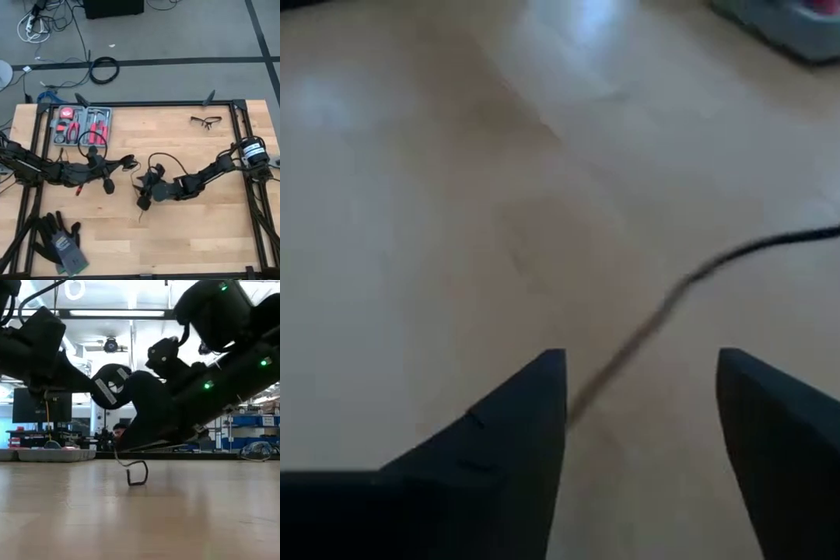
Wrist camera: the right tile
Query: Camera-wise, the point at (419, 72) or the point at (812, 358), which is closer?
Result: The point at (812, 358).
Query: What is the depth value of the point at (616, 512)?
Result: 0.120 m.
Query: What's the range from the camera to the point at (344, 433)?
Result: 0.143 m.
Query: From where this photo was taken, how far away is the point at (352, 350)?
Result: 0.161 m.
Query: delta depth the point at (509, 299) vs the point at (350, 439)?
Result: 0.027 m.
